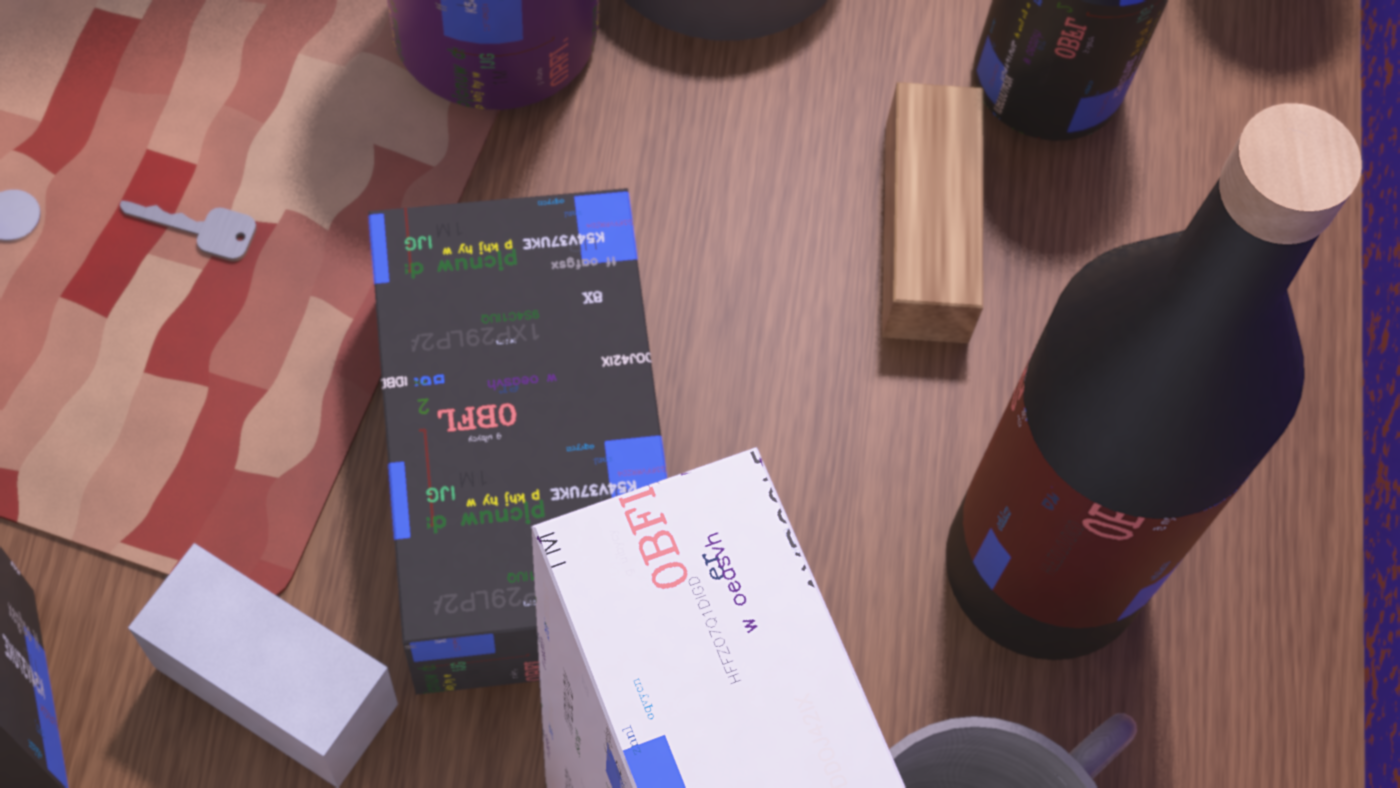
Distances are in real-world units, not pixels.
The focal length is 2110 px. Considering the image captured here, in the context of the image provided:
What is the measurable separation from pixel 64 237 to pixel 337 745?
9.63 inches

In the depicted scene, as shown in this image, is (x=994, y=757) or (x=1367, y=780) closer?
(x=994, y=757)

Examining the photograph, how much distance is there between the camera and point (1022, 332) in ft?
2.70

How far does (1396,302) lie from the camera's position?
795 millimetres

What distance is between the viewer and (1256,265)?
53.2cm

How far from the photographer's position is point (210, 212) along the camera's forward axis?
819 millimetres

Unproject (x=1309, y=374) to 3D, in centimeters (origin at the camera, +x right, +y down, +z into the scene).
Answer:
(23.8, -0.8, 82.3)

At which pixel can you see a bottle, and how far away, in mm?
(1149, 400), 586 mm

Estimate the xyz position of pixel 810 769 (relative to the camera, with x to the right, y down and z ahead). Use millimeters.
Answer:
(25, 85, 478)

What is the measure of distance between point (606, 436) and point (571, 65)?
0.18 meters

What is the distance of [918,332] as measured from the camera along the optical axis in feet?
2.67

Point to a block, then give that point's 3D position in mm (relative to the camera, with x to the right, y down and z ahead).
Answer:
[265, 664], at (-145, 90, 704)

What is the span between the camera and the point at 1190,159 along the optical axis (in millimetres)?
859

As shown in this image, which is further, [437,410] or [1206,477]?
[437,410]

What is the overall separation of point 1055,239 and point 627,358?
0.20 metres

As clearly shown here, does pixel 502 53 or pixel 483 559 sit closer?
pixel 483 559

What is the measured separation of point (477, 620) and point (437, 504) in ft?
0.14

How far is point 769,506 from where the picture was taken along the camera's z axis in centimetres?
50.3

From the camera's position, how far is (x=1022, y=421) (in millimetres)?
649
